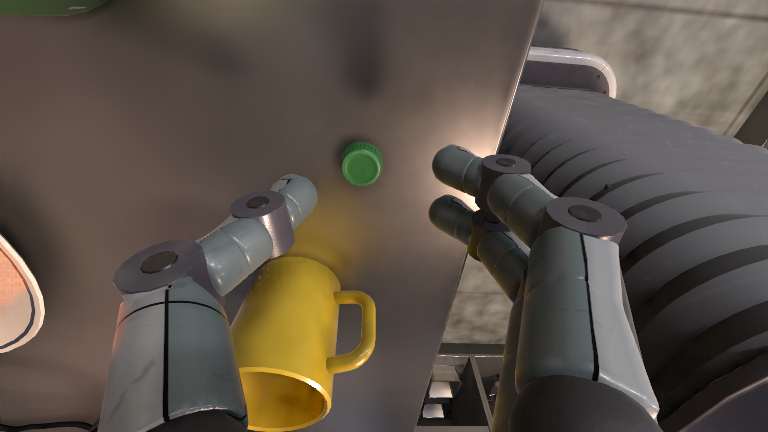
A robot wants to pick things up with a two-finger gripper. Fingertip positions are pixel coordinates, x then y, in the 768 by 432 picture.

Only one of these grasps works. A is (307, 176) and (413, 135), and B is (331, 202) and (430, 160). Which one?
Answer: A

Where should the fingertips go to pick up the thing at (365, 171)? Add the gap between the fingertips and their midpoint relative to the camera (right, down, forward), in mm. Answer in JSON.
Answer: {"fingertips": [[323, 157], [397, 165]], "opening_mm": 47, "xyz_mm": [-15, -35, 191]}

